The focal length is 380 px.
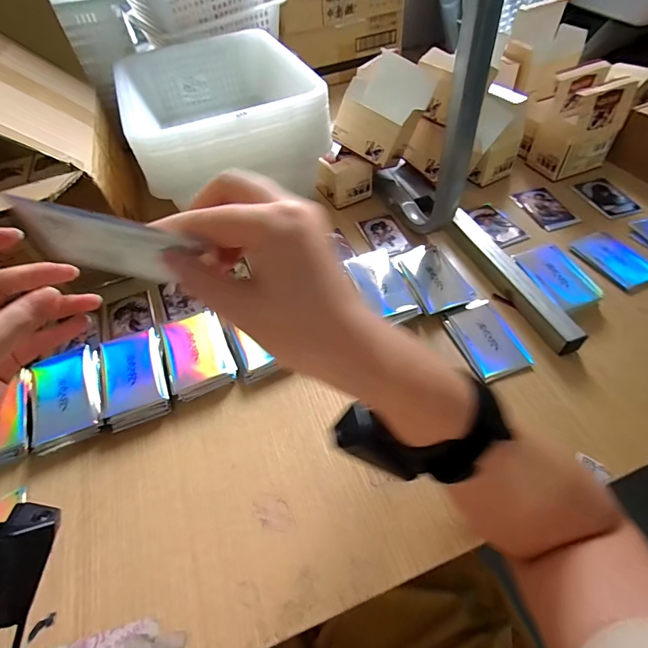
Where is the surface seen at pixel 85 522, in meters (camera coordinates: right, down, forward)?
(-0.227, 0.189, 0.364)

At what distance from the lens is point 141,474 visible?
38.3cm

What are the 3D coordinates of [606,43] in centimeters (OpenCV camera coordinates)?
(63.9, -63.3, 86.2)

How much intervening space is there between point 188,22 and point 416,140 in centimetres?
47.6

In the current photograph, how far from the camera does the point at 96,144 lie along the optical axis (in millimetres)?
515

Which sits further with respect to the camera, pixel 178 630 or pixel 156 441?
pixel 156 441

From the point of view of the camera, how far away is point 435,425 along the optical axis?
0.207 m

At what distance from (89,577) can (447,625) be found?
34.8 cm

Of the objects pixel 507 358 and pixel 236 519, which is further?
pixel 507 358

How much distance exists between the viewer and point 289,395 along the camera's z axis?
1.380ft

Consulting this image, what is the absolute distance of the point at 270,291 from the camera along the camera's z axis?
0.575ft

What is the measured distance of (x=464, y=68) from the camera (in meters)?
0.359

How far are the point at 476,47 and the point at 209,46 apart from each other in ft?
1.747

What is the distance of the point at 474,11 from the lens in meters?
0.327

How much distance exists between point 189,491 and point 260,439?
82 millimetres

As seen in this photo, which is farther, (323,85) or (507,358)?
(323,85)

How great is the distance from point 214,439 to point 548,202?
1.935ft

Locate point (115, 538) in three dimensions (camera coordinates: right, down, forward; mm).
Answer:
(-192, 198, 352)

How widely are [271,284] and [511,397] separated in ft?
1.070

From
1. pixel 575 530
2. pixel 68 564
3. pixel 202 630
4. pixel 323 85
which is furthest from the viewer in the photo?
pixel 323 85

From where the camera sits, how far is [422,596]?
412mm

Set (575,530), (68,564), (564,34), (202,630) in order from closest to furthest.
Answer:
1. (575,530)
2. (202,630)
3. (68,564)
4. (564,34)

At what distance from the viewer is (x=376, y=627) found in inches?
15.51
